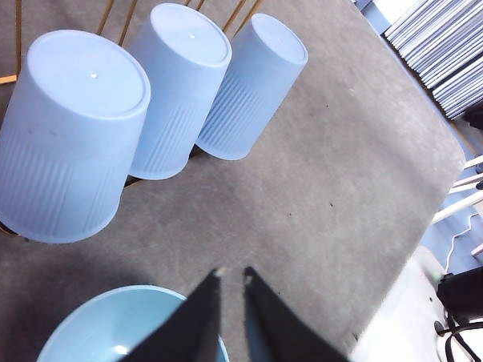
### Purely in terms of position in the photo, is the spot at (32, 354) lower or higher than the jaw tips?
The spot at (32, 354) is lower in the photo.

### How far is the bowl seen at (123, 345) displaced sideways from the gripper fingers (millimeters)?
Should be 77 mm to the left.

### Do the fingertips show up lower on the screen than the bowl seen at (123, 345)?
No.

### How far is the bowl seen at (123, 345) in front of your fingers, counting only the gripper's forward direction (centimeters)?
Roughly 9.6 cm.

